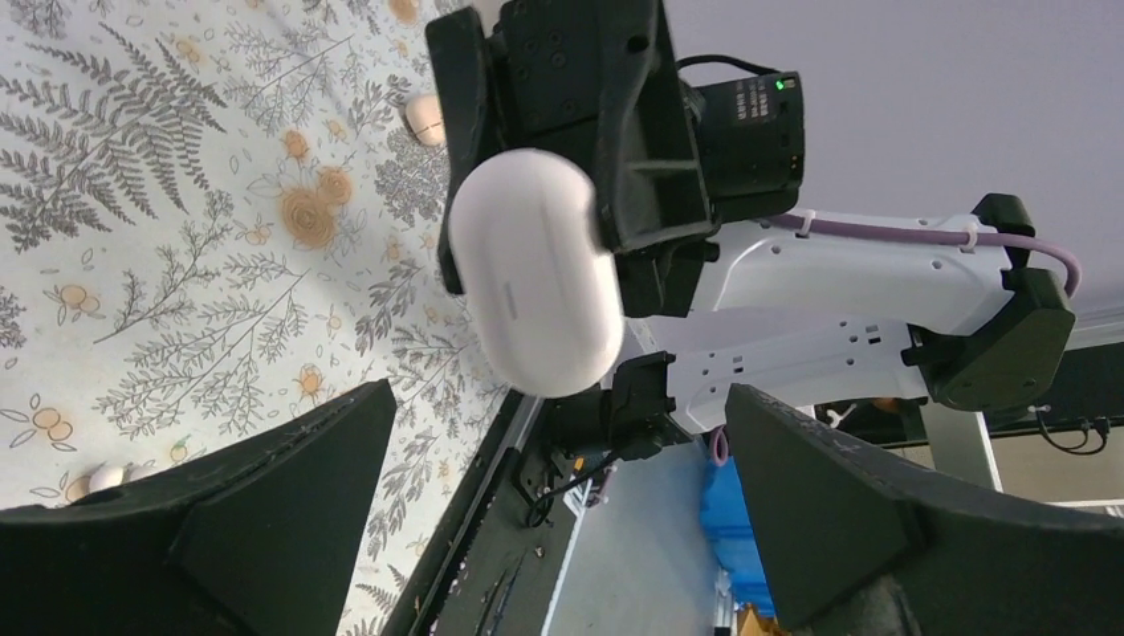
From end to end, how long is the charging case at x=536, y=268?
My estimate is 6.5 centimetres.
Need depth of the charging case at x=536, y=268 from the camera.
The charging case at x=536, y=268 sits about 14.1 centimetres away.
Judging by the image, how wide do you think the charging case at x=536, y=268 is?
roughly 3.9 centimetres
